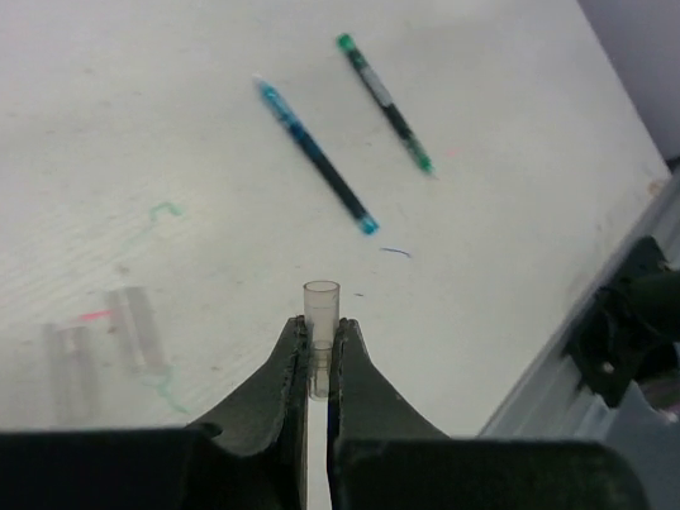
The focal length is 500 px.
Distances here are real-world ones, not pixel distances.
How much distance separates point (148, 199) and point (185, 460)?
0.245 m

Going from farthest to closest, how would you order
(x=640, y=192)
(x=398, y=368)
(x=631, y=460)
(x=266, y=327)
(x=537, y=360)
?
1. (x=640, y=192)
2. (x=631, y=460)
3. (x=537, y=360)
4. (x=398, y=368)
5. (x=266, y=327)

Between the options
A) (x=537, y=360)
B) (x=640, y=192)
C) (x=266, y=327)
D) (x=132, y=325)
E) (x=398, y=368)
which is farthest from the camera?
(x=640, y=192)

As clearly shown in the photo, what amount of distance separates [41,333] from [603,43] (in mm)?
685

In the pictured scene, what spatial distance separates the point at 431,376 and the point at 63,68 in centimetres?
27.4

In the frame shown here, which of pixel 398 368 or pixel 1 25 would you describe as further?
pixel 398 368

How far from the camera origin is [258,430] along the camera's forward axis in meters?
0.073

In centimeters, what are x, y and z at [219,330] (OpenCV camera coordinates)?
(-6.2, 3.9, 26.0)

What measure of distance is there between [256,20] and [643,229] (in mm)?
445

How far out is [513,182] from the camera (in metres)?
0.419

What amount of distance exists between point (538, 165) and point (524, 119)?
1.79 inches

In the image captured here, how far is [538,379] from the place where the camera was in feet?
1.223

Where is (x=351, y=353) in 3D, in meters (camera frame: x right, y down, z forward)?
(0.003, 0.022, 0.113)

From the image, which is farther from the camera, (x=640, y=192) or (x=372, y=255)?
(x=640, y=192)

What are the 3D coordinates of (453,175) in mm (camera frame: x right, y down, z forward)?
(89, -62, 382)

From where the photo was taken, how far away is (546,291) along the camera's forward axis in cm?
40.7

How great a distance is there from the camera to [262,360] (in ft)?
0.880

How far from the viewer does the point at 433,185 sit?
36.7 centimetres

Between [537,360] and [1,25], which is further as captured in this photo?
[537,360]

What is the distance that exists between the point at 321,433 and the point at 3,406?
195 mm

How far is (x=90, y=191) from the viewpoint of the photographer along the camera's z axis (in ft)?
0.799

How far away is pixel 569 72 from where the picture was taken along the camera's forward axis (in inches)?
20.36

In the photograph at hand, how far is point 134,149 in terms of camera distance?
0.850 feet
